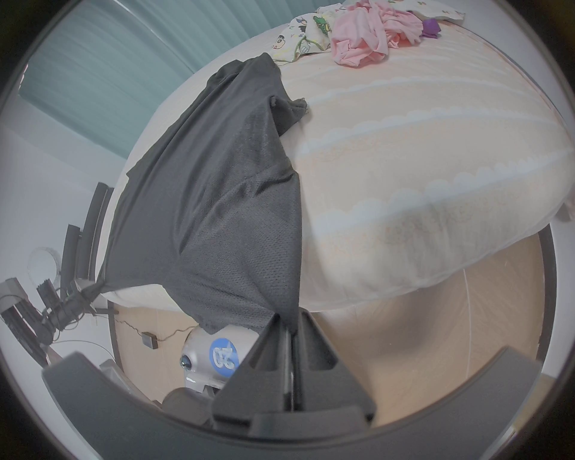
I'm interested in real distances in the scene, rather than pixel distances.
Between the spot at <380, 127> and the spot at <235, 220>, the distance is 0.152 m.
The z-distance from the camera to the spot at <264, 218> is 0.111 m.
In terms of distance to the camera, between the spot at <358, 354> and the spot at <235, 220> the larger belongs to the spot at <358, 354>.
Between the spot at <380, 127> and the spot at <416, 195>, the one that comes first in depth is the spot at <416, 195>.
